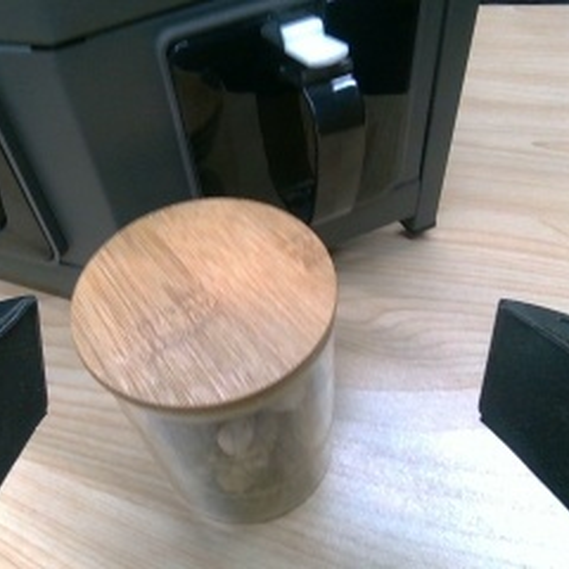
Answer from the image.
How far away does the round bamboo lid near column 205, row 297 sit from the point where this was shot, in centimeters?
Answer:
12.7
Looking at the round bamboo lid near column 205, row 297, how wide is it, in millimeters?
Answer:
66
